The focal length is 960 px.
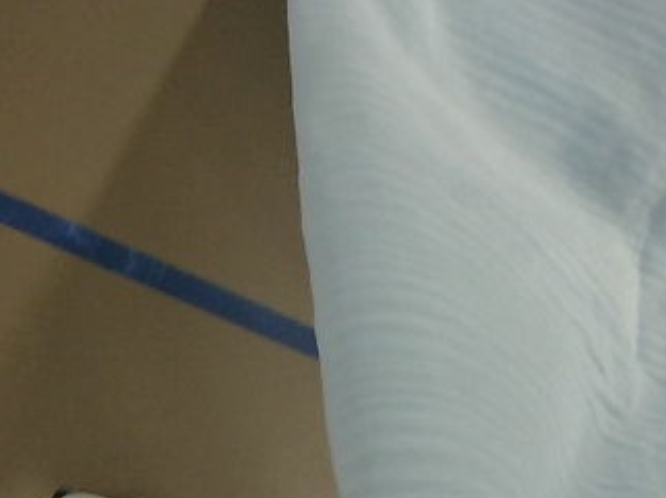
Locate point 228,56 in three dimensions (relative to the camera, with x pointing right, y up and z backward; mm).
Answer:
(-34, 63, -317)

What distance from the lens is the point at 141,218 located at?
32.6 centimetres

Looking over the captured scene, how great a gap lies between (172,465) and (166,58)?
144 mm

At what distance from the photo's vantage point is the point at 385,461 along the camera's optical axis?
19.1cm

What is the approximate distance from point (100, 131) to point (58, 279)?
0.173 feet

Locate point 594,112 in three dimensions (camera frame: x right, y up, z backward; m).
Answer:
(0.091, 0.047, -0.333)

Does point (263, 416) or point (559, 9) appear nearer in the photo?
point (559, 9)

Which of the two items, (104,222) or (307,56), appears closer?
(307,56)

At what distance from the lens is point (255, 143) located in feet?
1.066

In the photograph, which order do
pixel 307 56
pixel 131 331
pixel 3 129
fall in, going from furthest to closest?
pixel 131 331, pixel 3 129, pixel 307 56

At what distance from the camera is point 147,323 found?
0.335 metres

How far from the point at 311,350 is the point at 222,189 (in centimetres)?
6.6

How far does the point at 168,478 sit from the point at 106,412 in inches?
1.32

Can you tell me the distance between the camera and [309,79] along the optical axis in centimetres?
28.8

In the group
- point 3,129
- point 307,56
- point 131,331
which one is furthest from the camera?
point 131,331

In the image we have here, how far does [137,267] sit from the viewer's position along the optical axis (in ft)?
1.076

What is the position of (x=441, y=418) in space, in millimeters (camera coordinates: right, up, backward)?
(23, -35, -200)

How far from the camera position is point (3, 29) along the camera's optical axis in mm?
307

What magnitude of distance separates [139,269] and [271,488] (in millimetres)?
95

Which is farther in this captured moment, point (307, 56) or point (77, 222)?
point (77, 222)

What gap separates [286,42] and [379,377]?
0.151 meters

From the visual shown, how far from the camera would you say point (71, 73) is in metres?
0.312

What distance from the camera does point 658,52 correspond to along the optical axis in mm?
333
